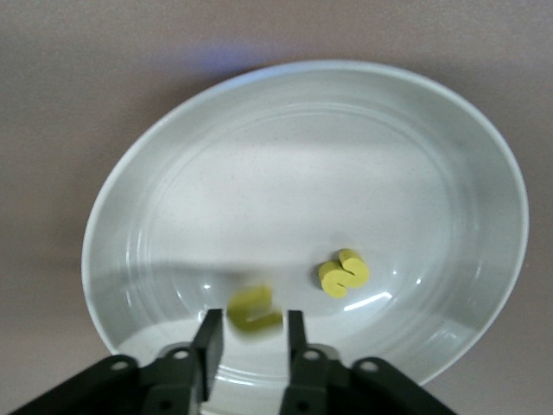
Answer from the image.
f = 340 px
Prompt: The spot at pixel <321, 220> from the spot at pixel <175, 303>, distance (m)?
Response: 0.086m.

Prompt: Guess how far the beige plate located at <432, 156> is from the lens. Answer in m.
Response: 0.148m.

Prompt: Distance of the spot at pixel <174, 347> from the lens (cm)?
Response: 12.5cm.

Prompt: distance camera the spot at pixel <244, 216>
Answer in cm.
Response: 15.6cm.

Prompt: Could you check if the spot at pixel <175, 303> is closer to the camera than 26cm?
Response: Yep.

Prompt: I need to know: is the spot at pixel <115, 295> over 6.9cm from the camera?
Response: Yep.

